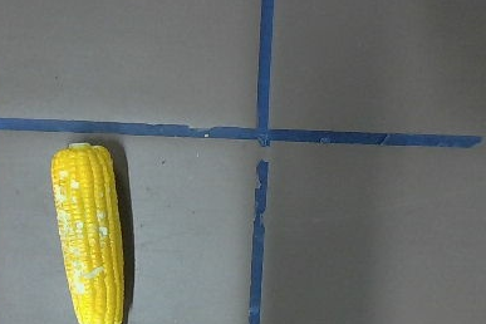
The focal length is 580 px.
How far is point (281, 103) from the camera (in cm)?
48.4
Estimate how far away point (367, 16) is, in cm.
47.2
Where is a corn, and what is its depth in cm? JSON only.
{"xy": [83, 185], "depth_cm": 44.7}
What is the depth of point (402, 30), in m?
0.474
